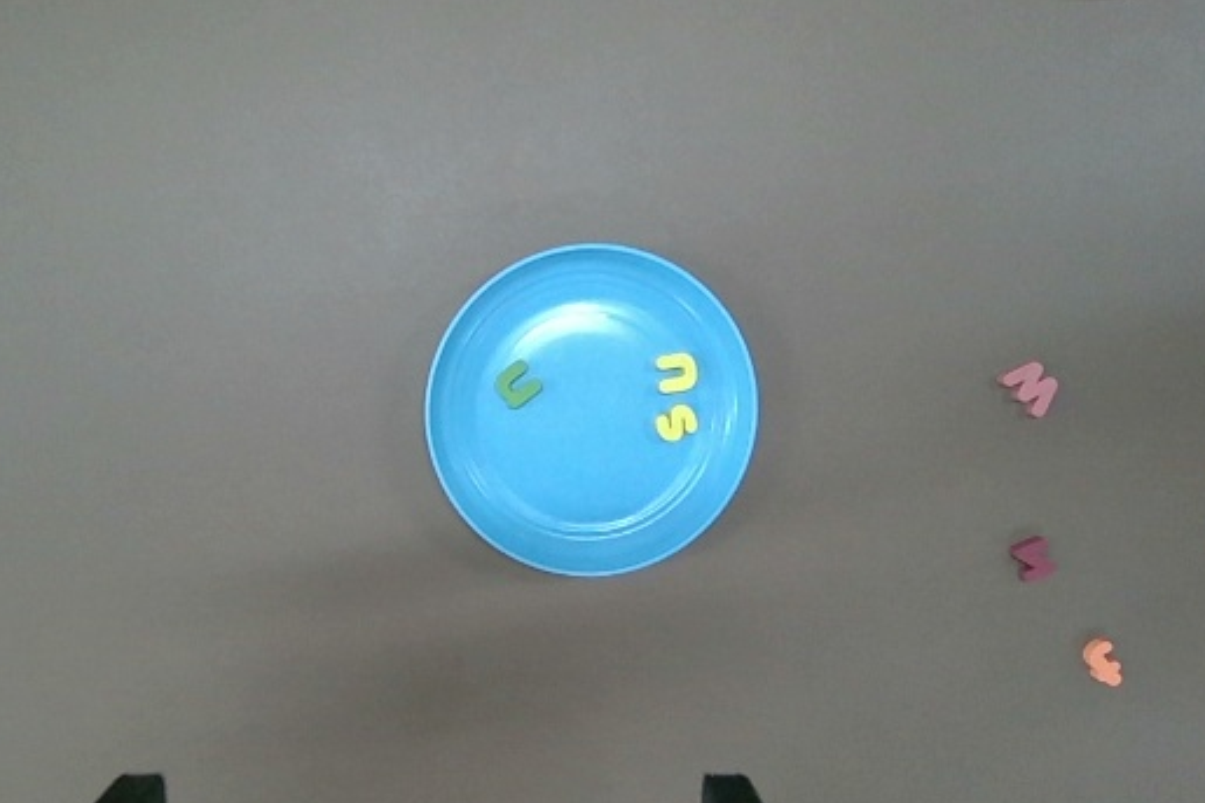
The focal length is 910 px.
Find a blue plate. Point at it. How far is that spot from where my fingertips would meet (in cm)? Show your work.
Where the fingertips would meet: pixel (437, 793), depth ≈ 16.4 cm
Blue plate: pixel (593, 380), depth ≈ 55.4 cm
Forward = object depth − fingertip depth = 55.4 − 16.4 = 39.0 cm
Right of the fingertips ≈ 7.1 cm
Down from the fingertips ≈ -10.5 cm
Total distance = √(forward² + right² + down²) = √(39.0² + 7.1² + (-10.5)²) = 41.0 cm
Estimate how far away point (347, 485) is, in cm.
56.4
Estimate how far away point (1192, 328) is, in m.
0.56
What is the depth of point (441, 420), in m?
0.54
